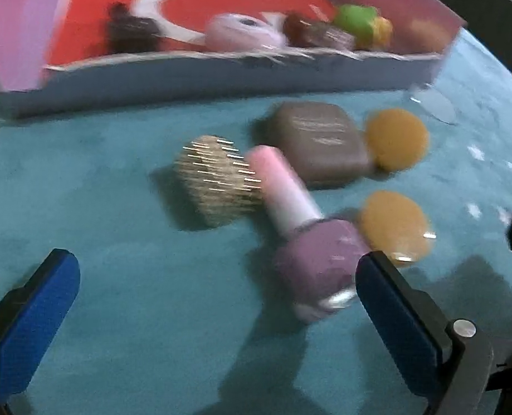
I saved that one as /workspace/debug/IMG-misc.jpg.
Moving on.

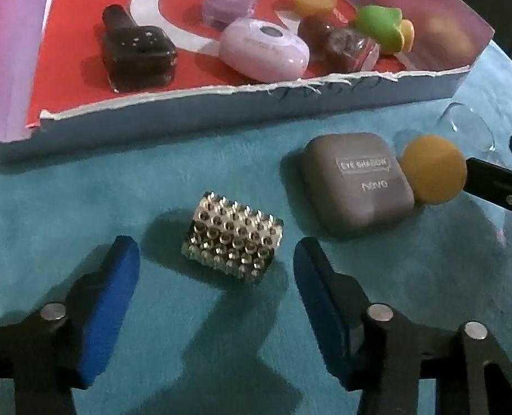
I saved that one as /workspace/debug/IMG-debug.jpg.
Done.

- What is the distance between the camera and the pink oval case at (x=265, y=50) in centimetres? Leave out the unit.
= 16.4
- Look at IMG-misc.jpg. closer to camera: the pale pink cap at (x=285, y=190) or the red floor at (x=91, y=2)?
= pale pink cap
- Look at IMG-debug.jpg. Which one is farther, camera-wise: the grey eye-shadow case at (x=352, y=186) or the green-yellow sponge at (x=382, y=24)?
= green-yellow sponge
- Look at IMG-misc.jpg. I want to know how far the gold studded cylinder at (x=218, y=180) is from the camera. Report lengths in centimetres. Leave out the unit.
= 13.2
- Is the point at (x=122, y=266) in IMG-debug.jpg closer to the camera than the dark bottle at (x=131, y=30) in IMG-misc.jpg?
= yes
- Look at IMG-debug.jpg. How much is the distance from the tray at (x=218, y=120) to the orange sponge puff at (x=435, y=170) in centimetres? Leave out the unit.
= 11.1
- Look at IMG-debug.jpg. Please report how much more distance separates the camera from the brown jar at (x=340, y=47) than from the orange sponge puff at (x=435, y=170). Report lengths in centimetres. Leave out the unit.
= 3.3
